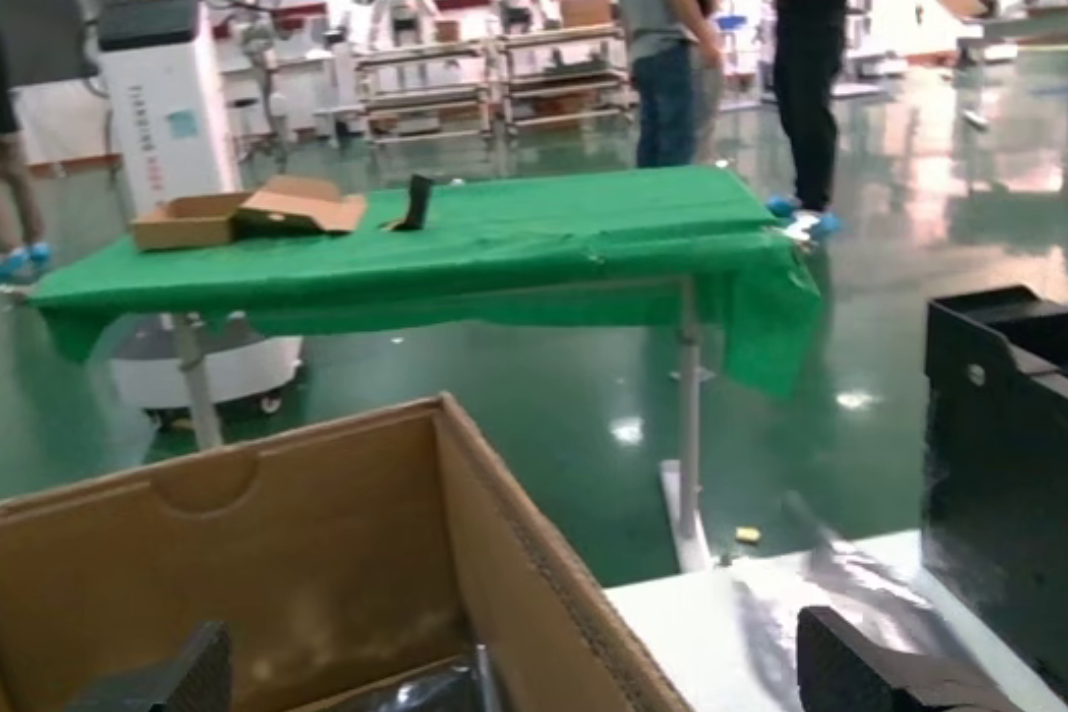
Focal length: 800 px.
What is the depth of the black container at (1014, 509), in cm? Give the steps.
True size ≈ 18.7 cm
Edges: (1015, 287), (1015, 649)
Size in the image = 649 - 287 = 362 px
Distance = focal length · true size / size in the image = 800 · 18.7 / 362 = 41.3 cm
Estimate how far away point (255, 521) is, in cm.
37.1
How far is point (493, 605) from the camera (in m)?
0.340
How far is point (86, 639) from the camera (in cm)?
36.7
